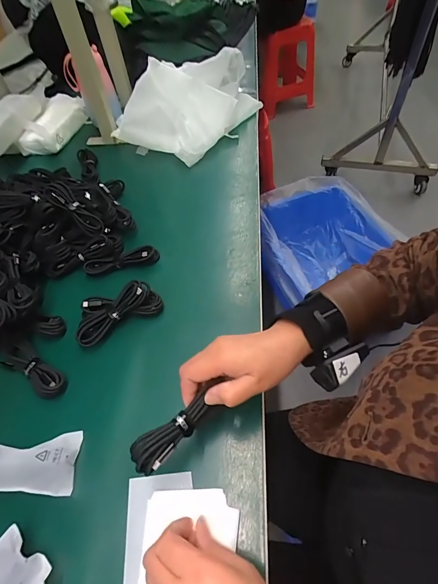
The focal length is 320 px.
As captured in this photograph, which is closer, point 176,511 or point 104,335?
point 176,511

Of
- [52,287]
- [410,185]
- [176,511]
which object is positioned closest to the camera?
[176,511]

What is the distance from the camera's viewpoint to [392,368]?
0.800 feet

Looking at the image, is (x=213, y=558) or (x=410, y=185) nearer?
(x=213, y=558)

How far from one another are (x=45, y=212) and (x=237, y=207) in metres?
0.32

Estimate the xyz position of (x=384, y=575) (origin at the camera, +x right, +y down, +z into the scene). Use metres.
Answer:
(0.091, 0.156, 0.177)

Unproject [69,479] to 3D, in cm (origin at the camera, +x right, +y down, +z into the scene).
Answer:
(-15.7, 19.7, 33.9)

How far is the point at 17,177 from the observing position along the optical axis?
0.60m

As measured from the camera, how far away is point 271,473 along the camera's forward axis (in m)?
0.48

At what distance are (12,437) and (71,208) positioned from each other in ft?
1.09

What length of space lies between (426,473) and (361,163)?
171.1 cm

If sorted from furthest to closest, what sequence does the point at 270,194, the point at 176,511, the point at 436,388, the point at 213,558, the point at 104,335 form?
1. the point at 270,194
2. the point at 104,335
3. the point at 176,511
4. the point at 213,558
5. the point at 436,388

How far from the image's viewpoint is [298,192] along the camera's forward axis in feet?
4.35

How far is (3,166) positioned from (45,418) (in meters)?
0.58

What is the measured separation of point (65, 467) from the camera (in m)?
0.34

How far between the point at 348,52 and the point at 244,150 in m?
2.21

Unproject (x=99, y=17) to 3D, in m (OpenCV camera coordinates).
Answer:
(-0.244, -0.562, 0.657)

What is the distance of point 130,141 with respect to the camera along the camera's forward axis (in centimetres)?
67.5

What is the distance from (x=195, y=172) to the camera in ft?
2.08

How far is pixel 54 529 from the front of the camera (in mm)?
331

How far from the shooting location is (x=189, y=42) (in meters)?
0.85

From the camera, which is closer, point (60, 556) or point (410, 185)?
point (60, 556)

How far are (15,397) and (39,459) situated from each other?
102mm
